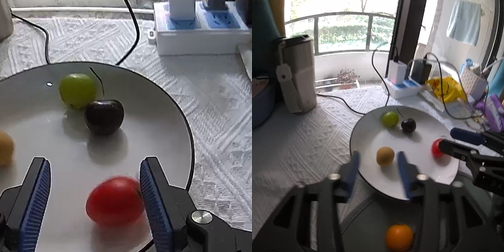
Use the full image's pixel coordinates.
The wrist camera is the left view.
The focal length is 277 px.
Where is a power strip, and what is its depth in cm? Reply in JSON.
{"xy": [201, 24], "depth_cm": 25.4}
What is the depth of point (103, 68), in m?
0.222
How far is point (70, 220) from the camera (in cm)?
15.4
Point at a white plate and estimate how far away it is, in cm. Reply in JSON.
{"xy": [8, 112], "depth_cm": 22.1}
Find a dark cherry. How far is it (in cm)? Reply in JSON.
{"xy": [104, 116], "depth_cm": 18.7}
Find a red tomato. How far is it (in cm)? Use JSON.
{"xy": [114, 200], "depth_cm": 13.1}
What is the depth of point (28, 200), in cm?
8.4
